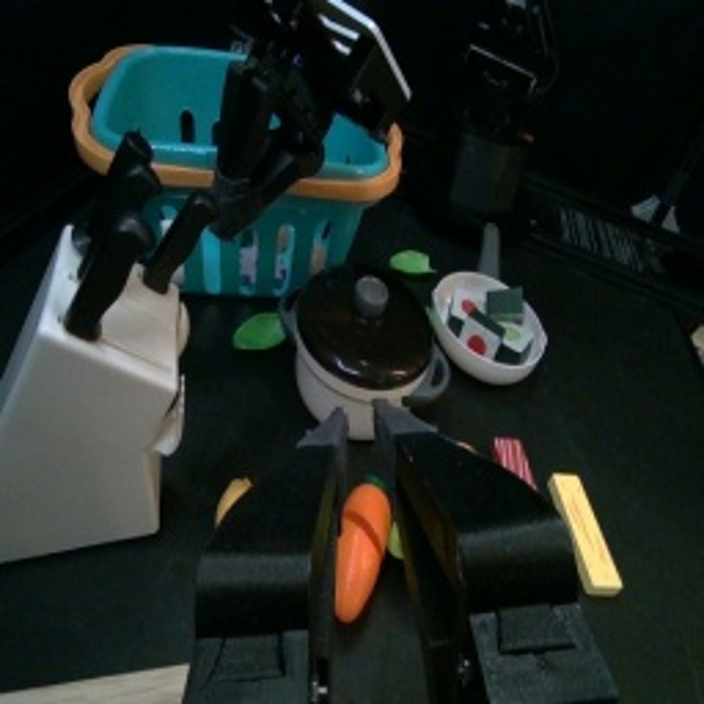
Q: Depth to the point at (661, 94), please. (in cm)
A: 72.2 cm
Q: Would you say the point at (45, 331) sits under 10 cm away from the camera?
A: no
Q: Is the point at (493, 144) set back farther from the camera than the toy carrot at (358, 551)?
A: yes
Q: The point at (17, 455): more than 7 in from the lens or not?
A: yes
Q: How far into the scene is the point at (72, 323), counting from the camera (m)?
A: 0.209 m
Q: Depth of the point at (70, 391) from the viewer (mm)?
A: 219 mm
